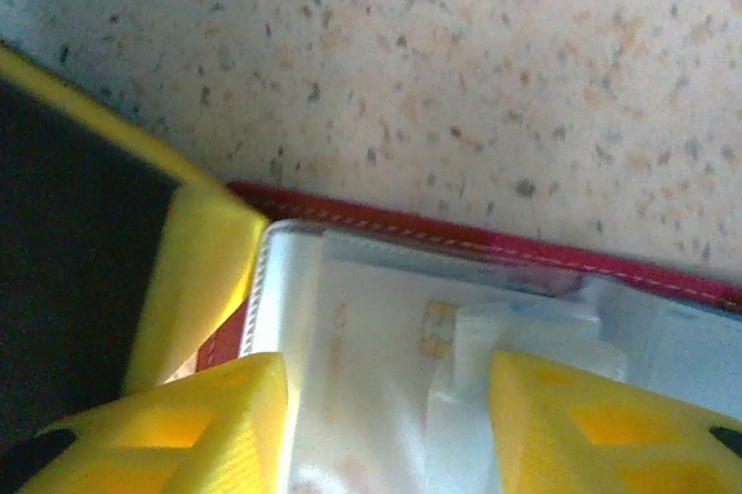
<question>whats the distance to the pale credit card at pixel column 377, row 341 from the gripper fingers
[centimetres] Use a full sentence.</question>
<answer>The distance from the fingertips to the pale credit card at pixel column 377, row 341 is 1.1 centimetres.</answer>
